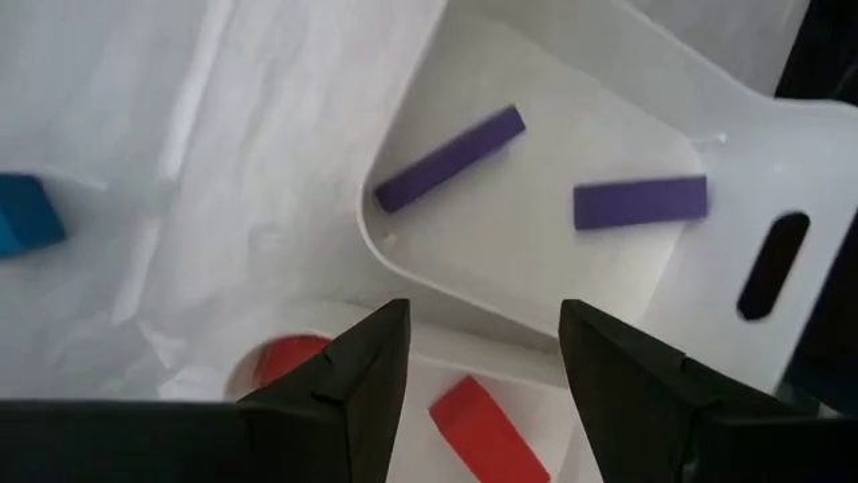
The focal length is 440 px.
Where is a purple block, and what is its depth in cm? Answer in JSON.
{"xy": [492, 133], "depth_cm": 20.2}
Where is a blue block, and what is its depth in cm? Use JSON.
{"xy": [31, 227], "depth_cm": 17.7}
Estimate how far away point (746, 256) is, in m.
0.212
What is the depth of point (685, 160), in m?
0.248
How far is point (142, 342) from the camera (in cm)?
20.3
